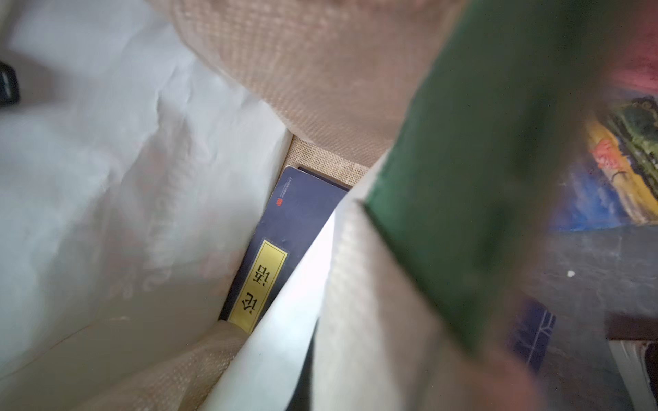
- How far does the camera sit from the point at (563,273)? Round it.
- around 24 cm
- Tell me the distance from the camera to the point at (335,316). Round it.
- around 7 cm
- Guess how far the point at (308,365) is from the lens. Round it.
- around 7 cm
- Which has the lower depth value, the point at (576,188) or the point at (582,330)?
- the point at (582,330)
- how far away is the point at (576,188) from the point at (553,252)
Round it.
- around 8 cm
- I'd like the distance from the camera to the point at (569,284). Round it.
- around 23 cm
